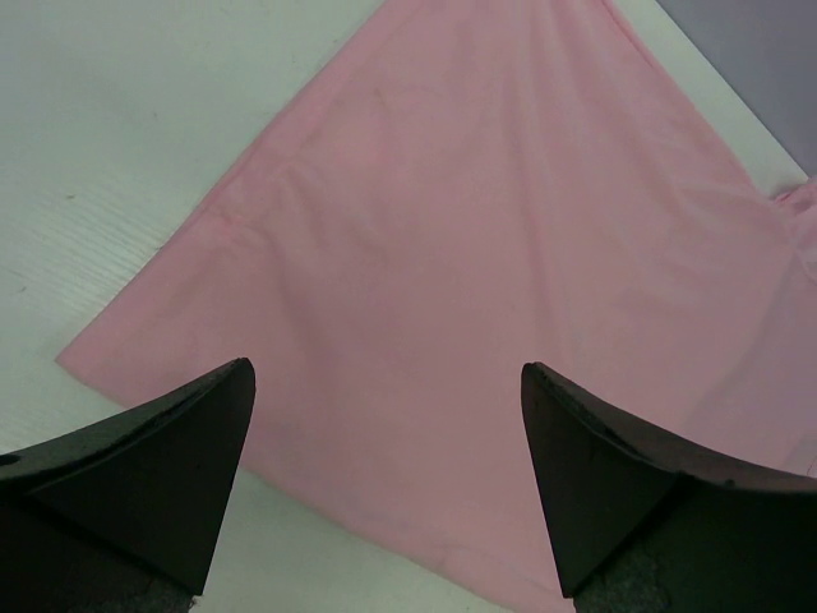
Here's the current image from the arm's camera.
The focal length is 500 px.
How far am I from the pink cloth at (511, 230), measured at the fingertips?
22.6 cm
